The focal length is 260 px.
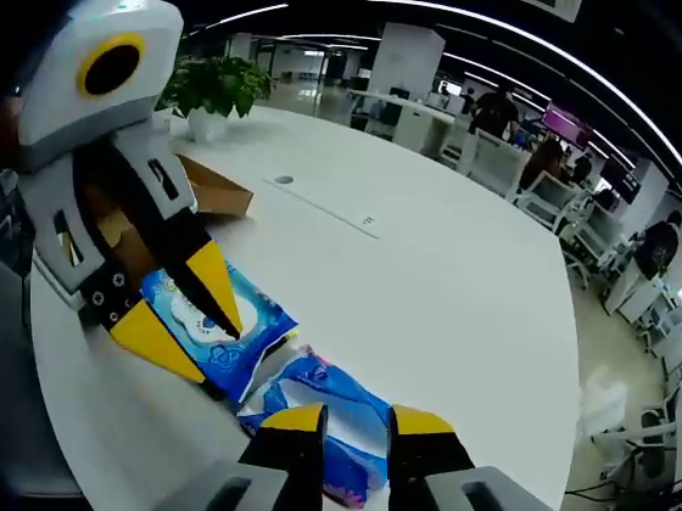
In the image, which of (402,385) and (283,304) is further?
(283,304)

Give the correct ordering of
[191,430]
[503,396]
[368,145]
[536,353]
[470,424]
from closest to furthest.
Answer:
[191,430] → [470,424] → [503,396] → [536,353] → [368,145]

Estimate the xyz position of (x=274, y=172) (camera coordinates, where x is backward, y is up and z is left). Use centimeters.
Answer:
(-56.6, 19.6, 15.4)

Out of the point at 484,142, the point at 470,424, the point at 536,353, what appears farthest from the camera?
the point at 484,142

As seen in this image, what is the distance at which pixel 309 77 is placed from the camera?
5110 mm

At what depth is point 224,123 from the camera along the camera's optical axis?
0.73 m

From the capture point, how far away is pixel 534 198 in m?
1.71

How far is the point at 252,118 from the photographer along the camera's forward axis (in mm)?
974

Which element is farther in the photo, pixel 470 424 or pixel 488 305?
pixel 488 305

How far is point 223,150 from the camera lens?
2.140ft

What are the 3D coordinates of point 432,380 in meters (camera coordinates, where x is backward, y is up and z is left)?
(-0.253, -0.139, -0.104)

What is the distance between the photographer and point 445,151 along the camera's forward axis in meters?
2.69

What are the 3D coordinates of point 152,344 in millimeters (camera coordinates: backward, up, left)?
(-79, -33, 76)

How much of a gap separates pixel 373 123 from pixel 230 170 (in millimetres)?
4399

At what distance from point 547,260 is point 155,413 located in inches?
32.85

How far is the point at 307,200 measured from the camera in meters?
0.49

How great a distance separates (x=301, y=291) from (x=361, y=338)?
0.315 feet

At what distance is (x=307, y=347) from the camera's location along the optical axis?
0.22 m

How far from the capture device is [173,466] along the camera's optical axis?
0.14m

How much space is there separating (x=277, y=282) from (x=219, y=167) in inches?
16.17

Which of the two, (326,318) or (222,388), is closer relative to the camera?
(222,388)

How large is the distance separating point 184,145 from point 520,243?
103.4cm

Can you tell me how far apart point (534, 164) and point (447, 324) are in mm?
2186
